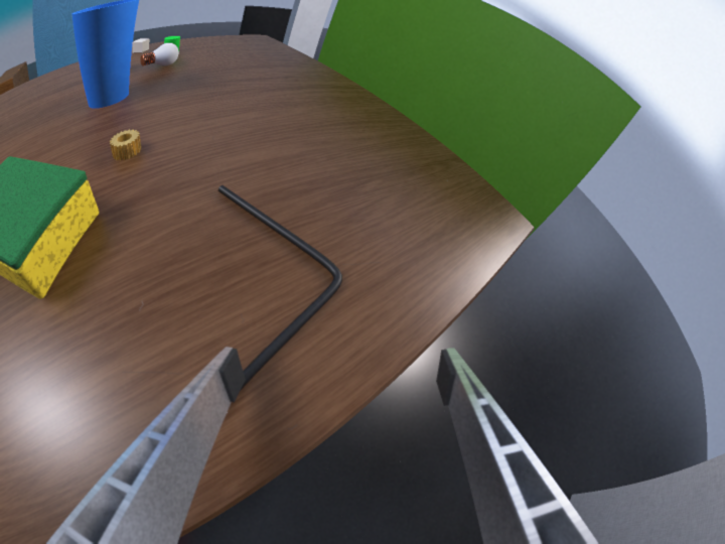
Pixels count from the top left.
* **claw alignment to the gear:** left 161mm; up 100mm
* **the bulb L/R of the gripper:** left
* **the gear camera range:** 146mm
* **required lateral move for the cup:** left
* **the surface at (x=104, y=134) horizontal side vs hand:** left
* **shift to point the fingers at the surface at (x=347, y=291):** right 1mm; up 4mm
* **required vertical end effector shift to the bulb, wrist frame:** up 245mm
* **TCP correction for the surface at (x=434, y=154):** right 89mm; up 86mm
